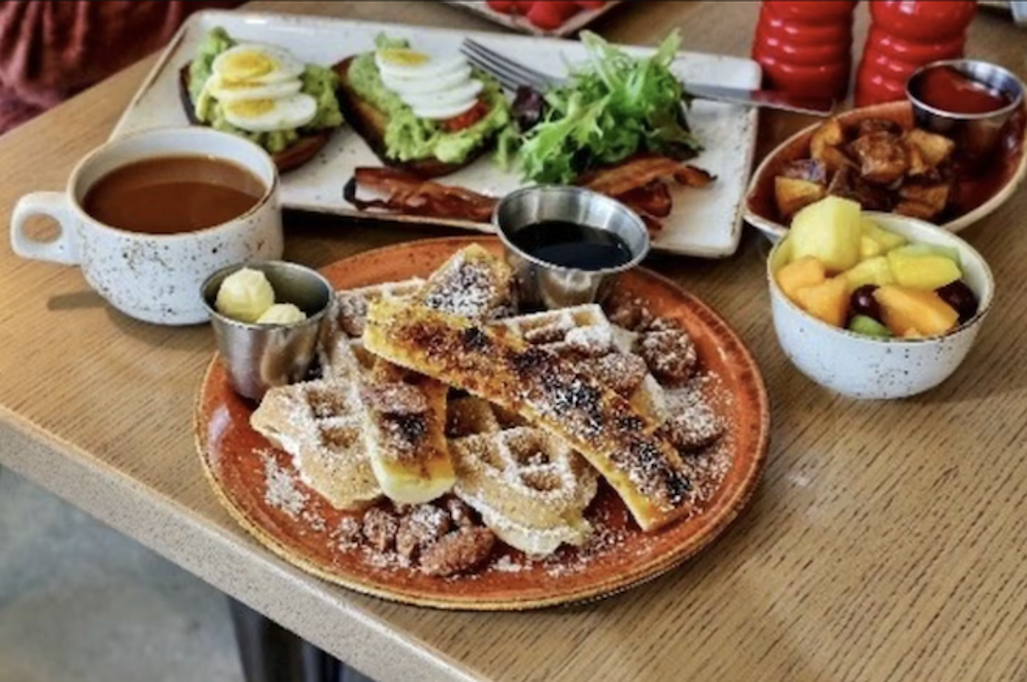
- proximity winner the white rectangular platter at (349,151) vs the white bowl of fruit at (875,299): white bowl of fruit
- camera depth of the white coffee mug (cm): 103
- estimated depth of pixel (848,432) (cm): 102
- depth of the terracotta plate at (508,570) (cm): 92
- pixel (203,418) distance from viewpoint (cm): 99
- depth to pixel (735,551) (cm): 95
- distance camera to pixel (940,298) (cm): 102
